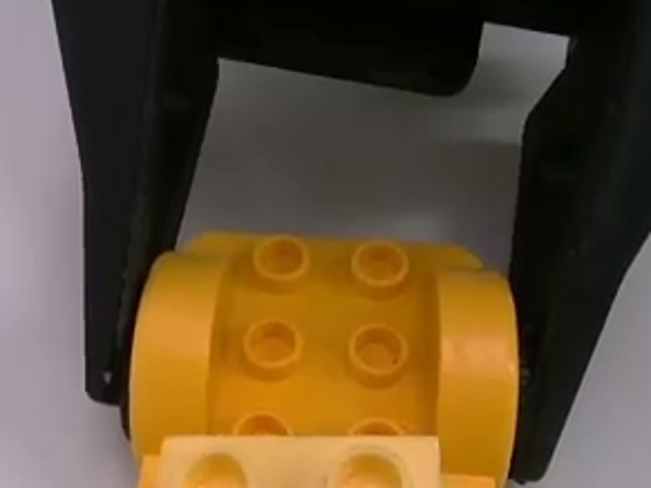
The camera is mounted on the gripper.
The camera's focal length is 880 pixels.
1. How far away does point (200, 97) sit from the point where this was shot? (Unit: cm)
16.1 centimetres
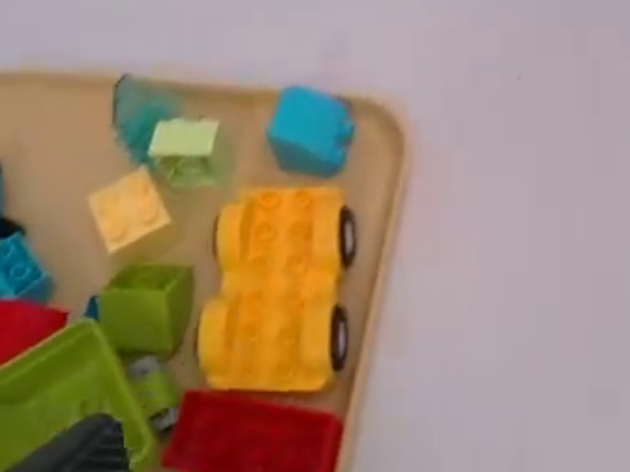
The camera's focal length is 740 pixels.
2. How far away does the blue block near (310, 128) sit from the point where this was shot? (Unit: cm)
35.5 centimetres
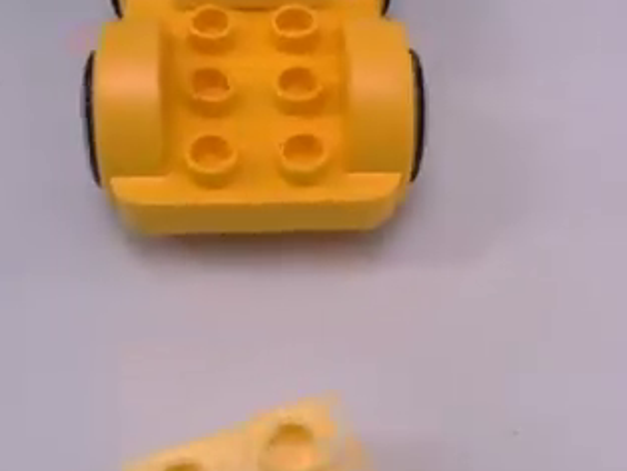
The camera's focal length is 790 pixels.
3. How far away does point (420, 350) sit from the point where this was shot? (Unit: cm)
14.4 centimetres
